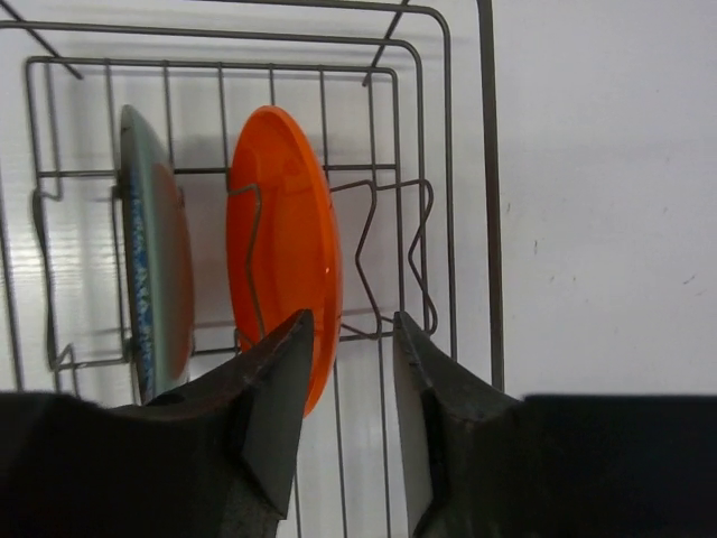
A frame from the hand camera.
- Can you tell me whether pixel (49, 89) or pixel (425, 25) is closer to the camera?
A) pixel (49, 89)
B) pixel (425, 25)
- A) pixel (49, 89)
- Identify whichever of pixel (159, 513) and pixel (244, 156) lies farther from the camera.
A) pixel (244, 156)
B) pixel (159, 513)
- A) pixel (244, 156)
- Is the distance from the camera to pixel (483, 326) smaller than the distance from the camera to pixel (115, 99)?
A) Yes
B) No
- B) No
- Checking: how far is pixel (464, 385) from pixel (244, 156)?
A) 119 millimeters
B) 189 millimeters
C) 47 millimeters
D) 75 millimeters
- B) 189 millimeters
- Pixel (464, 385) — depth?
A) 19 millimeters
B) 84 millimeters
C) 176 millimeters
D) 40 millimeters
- B) 84 millimeters
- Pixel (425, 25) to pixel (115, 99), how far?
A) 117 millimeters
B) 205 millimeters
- B) 205 millimeters
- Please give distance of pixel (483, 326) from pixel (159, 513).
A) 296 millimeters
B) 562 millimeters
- A) 296 millimeters
